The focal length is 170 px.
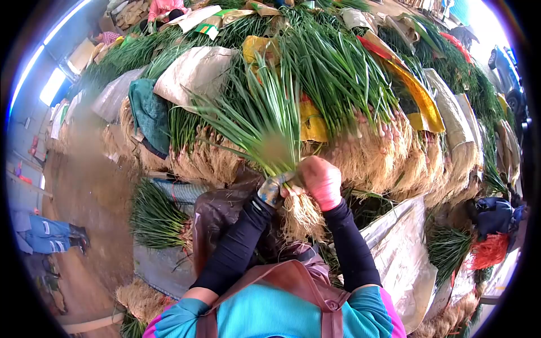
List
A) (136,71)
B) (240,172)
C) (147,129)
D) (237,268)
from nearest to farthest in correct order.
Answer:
(237,268)
(240,172)
(147,129)
(136,71)

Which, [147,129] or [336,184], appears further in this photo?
[147,129]

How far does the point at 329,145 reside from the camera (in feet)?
1.651

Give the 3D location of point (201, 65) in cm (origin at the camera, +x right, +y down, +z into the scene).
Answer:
(-31.6, -45.2, 65.2)

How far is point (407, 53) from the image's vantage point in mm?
680

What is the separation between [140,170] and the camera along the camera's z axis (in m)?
0.909

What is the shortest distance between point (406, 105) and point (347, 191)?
14.63 inches

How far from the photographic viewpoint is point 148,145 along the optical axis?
62.8 centimetres

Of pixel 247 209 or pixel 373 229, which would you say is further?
pixel 373 229

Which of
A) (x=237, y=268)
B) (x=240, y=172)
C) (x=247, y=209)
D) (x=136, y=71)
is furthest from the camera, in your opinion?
(x=136, y=71)

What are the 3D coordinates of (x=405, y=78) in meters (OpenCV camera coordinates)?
(0.512, -0.326, 0.446)

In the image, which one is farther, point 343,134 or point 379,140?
point 343,134

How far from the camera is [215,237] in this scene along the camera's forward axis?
408 millimetres

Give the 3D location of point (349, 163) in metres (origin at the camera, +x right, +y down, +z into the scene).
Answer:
(0.229, 0.000, 0.466)

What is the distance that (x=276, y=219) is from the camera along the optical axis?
426 millimetres

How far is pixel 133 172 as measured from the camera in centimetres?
89.2

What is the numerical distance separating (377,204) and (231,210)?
69.6 cm

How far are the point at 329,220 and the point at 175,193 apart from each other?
2.470 ft

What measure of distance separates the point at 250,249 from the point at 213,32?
123.9cm

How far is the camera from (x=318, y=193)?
0.353 meters

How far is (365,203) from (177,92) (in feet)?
3.036

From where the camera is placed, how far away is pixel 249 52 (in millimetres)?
541

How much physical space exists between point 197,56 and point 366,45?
30.20 inches
